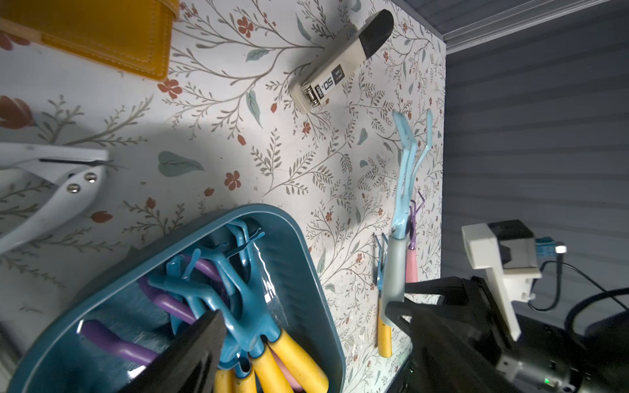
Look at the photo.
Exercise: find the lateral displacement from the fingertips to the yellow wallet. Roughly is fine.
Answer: Just about 12cm to the left.
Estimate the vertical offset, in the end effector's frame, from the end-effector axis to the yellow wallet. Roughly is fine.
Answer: Estimate: 11cm up.
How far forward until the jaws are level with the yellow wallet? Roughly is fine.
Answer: I'd say 9cm.
